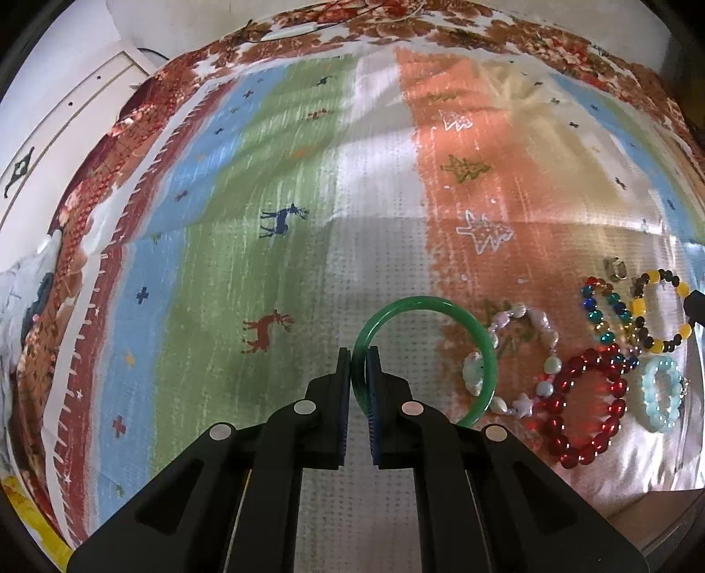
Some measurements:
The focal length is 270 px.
what is distance of the point at column 176, row 311 to the camera
Use cm. Roughly is fine. Leave out the unit.
16
Can you tell how far the point at column 194, row 266 is from the camera? Use cm. Roughly is fine. Leave out the unit.
18
am i right that the point at column 302, row 158 is further from camera than the point at column 307, row 83
Answer yes or no.
No.
Nearer to camera: the point at column 450, row 446, or the point at column 158, row 377?
point at column 450, row 446
